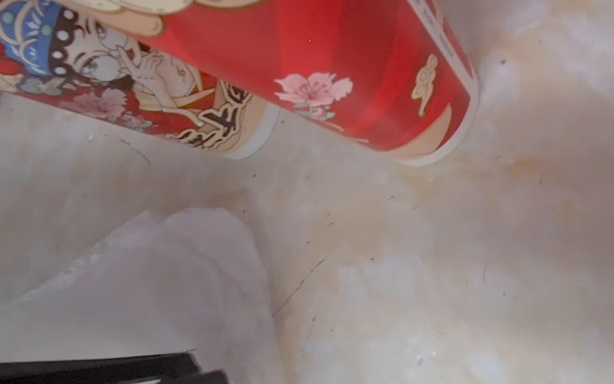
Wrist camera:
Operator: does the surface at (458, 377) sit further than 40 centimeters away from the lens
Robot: Nope.
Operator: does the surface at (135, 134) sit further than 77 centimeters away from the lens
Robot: Nope.
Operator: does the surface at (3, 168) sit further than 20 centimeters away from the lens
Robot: Yep.
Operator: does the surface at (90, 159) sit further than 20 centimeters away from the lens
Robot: Yep.
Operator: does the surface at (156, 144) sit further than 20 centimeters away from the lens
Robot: Yep.
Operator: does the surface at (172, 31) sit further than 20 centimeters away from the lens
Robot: Nope.
